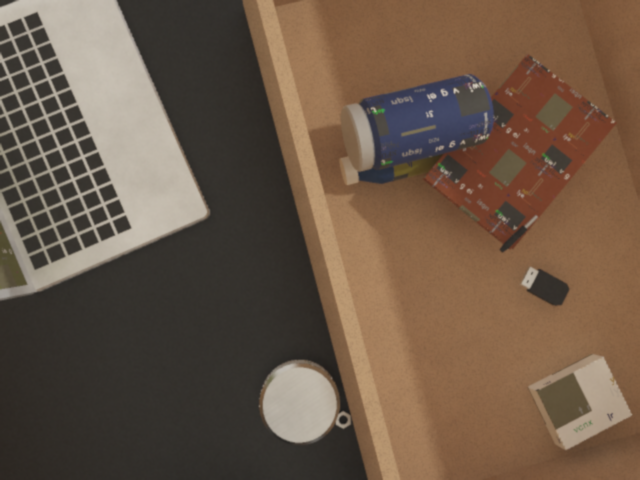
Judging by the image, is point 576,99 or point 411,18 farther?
point 411,18

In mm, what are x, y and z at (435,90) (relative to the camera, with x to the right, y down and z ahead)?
(109, -141, 546)

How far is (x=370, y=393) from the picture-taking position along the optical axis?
428 millimetres

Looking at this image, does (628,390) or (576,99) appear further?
(628,390)

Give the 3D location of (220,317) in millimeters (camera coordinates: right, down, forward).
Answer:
(-110, 86, 642)

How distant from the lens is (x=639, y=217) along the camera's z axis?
26.58 inches

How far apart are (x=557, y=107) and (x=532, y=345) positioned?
26.3cm

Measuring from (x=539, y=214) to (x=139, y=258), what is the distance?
43.2 cm

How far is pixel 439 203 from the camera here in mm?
663

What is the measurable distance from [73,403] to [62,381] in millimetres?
27

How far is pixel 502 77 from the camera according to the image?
677mm

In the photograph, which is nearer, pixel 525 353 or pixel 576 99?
pixel 576 99

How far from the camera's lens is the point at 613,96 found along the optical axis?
673 mm

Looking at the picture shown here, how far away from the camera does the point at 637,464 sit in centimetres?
58.3

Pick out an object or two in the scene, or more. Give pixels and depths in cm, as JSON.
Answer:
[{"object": "can", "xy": [299, 402], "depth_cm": 60.6}, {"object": "box", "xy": [579, 401], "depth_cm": 63.0}]

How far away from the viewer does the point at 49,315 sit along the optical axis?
2.074 feet

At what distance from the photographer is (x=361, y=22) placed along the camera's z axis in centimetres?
67.2

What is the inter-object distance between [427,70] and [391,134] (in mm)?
182
